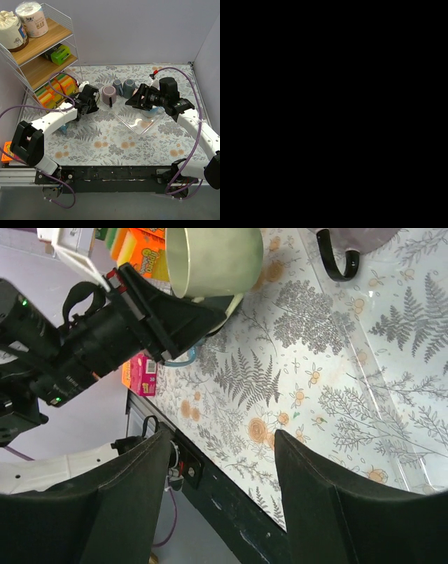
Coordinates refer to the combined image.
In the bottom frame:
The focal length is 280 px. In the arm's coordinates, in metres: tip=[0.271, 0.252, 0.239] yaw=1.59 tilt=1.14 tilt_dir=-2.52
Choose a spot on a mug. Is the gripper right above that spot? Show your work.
Mug: at (213, 260)
Where the gripper would land: (388, 413)
Offset right in the picture: about -0.103 m
Offset up in the picture: about 0.153 m
Picture right, in the arm's axes = (cos(yaw), sin(yaw)) = (cos(1.59), sin(1.59)) = (-0.019, 1.000)
Picture up, in the arm's axes = (-sin(yaw), cos(yaw)) = (-1.000, -0.019)
Move = offset right * picture right + offset up * picture up = -0.103 * (-0.019, 1.000) + 0.153 * (-1.000, -0.019) = (-0.151, -0.106) m
Goal = tip + move = (0.271, 0.252) + (-0.151, -0.106) = (0.120, 0.146) m
Length of the move = sqrt((-0.151)^2 + (-0.106)^2) = 0.184 m
Lined up (within 0.02 m)? 0.184 >= 0.02, so no
